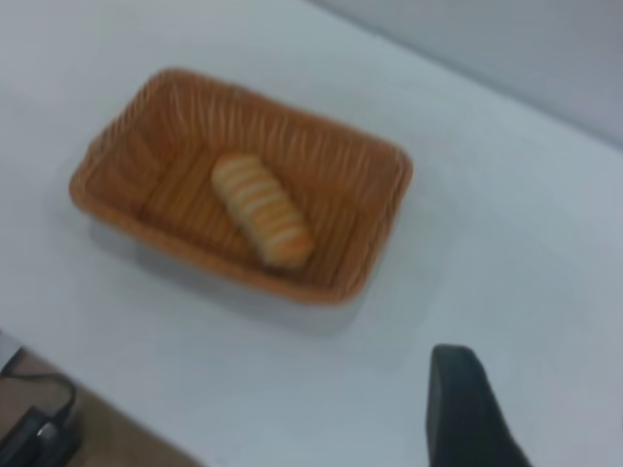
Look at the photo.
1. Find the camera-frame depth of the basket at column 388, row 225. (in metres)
0.581 m, roughly.
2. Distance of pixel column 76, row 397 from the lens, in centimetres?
143.9 cm, roughly.
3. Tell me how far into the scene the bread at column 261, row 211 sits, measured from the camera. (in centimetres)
It's about 61.5 cm away.
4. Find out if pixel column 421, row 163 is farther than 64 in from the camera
no
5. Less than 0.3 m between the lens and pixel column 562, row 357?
no
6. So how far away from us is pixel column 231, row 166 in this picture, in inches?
About 25.3 in.
